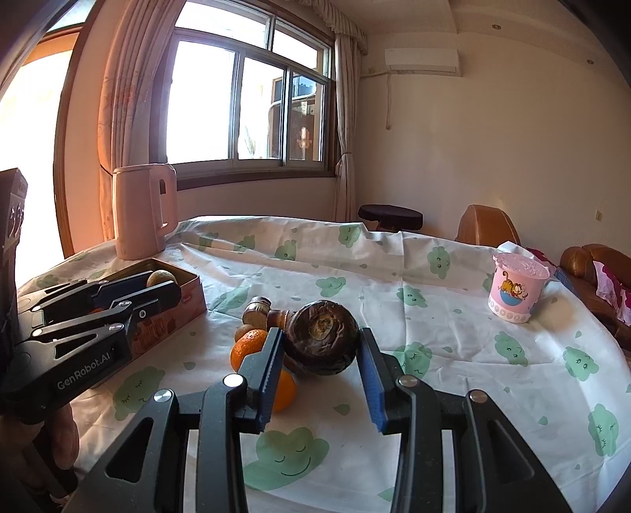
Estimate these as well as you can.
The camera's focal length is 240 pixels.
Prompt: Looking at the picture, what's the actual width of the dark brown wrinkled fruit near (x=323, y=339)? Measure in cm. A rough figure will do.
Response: 3cm.

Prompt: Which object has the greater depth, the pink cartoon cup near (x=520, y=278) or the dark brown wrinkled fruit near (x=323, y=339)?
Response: The pink cartoon cup.

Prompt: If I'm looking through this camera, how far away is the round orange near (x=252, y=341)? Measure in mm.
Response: 192mm.

